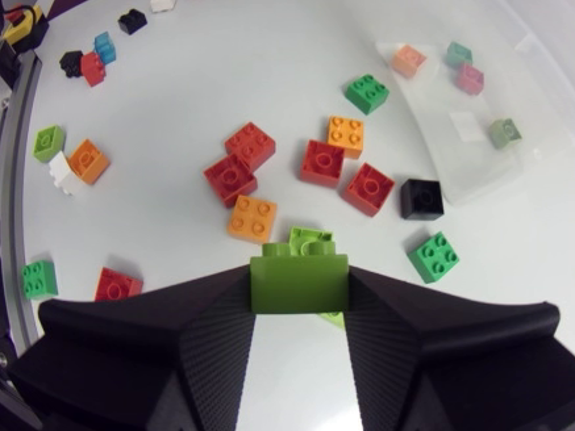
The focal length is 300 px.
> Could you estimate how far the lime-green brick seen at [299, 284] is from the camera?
The camera is 9.4 cm from the lime-green brick seen at [299, 284].
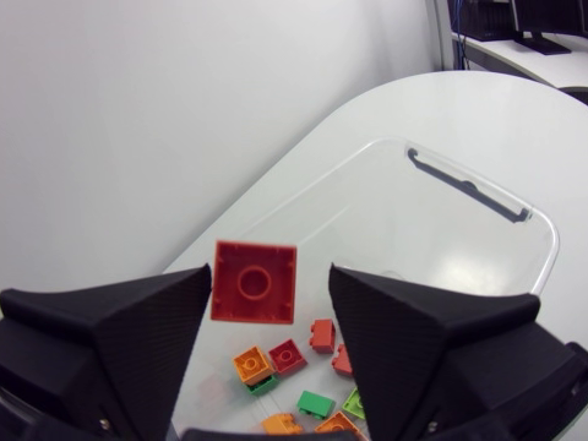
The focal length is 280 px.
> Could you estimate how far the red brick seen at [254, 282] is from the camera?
The camera is 10.0 cm from the red brick seen at [254, 282].
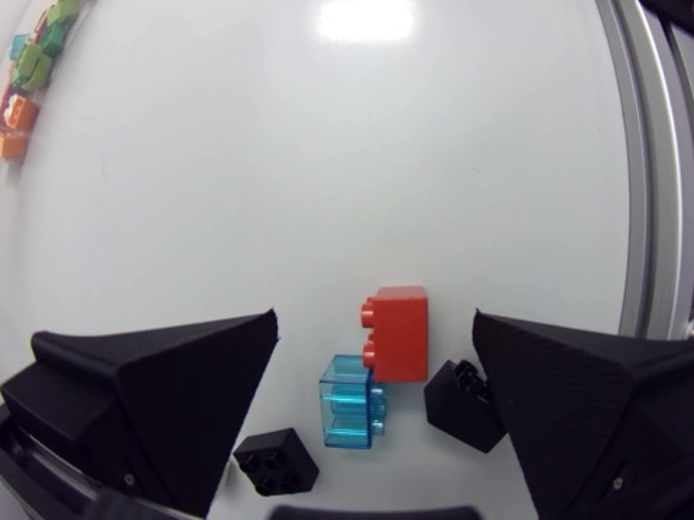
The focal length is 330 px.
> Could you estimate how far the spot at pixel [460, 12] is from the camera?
The camera is 12.8 cm from the spot at pixel [460, 12].
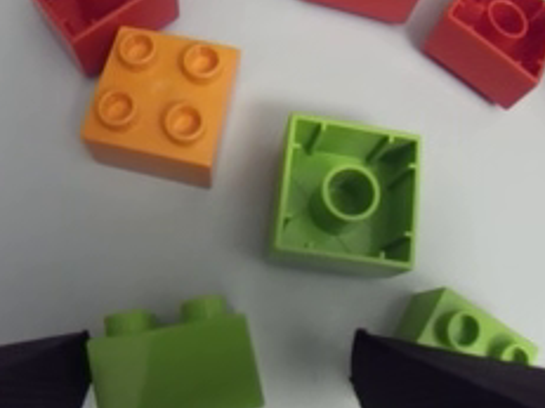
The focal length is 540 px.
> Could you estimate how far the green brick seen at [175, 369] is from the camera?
The camera is 9.6 cm from the green brick seen at [175, 369].
